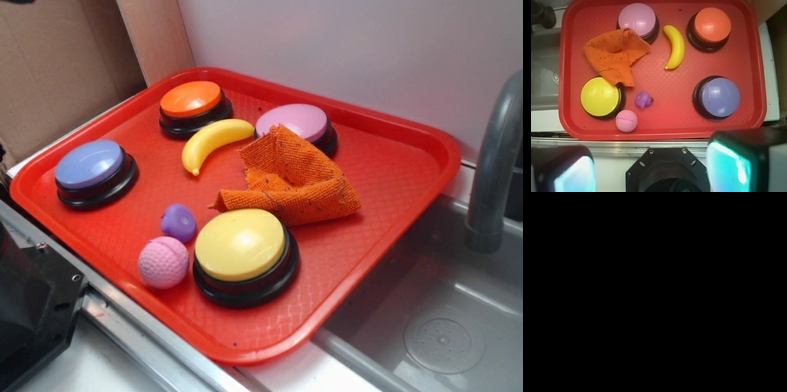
1. Looking at this photo, what's the depth of the cloth at (615, 55)?
Around 283 mm.
2. In this picture, how far from the camera is the point at (716, 127)?
It's 294 mm away.
3. From this vantage point, how far off is the point at (638, 13)?
Depth: 277 mm.
4. Depth reading at the point at (754, 47)?
Depth: 306 mm.
5. What's the camera depth reading for the point at (656, 131)?
About 283 mm from the camera.
6. I want to know how far the point at (688, 5) is from the camera.
Roughly 317 mm from the viewpoint.
7. Let me know the depth of the point at (751, 51).
About 311 mm from the camera.
